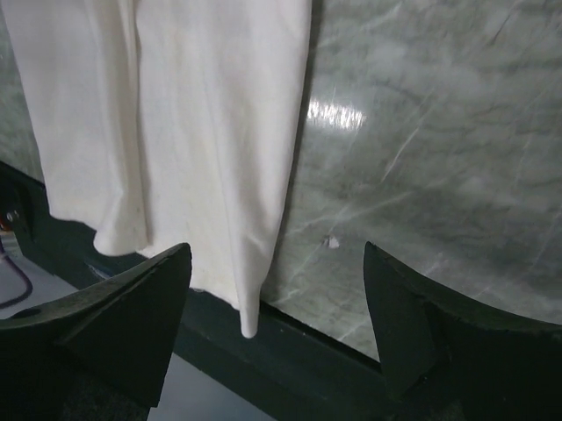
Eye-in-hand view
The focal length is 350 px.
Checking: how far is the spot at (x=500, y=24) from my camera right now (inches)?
4.9 inches
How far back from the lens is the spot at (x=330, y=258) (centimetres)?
20.6 centimetres
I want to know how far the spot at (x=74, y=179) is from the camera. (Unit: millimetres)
303 millimetres
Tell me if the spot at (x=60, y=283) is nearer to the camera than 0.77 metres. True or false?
true
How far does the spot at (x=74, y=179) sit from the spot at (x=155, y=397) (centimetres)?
25.8 centimetres
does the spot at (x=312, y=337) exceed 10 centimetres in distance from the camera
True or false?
true
